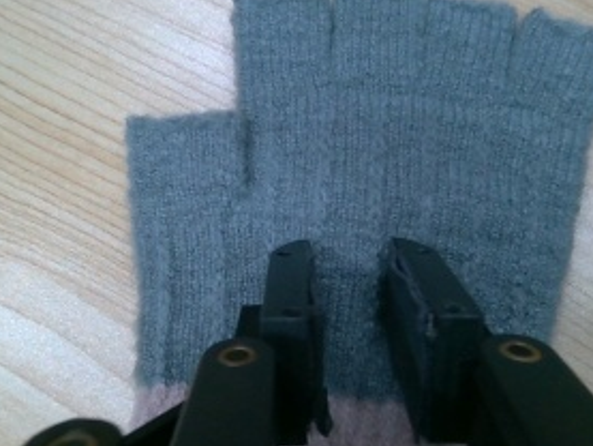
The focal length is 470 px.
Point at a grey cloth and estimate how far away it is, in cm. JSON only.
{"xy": [405, 129], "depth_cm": 11.7}
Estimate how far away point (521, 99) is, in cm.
11.7
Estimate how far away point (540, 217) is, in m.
0.11
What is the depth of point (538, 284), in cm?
11.2
